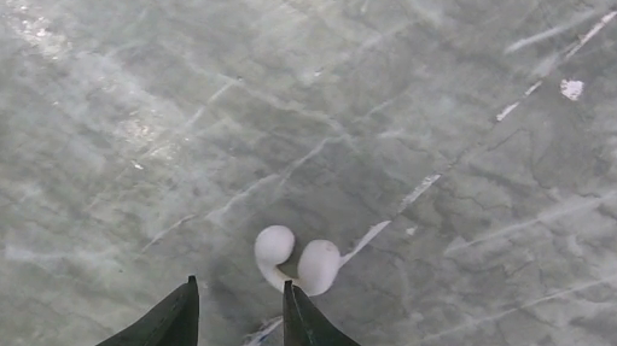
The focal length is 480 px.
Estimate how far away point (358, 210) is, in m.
0.154
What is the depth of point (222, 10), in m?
0.138
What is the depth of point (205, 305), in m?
0.169
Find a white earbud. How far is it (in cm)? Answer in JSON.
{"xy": [274, 245], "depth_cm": 15.6}
